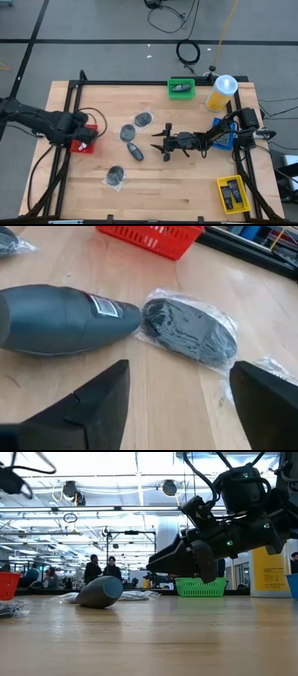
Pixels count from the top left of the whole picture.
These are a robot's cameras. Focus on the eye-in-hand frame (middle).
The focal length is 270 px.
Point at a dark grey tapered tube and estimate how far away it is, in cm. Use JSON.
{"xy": [53, 322], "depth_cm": 15.9}
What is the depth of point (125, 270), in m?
0.322
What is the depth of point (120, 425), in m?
0.090
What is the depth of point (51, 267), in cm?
26.7
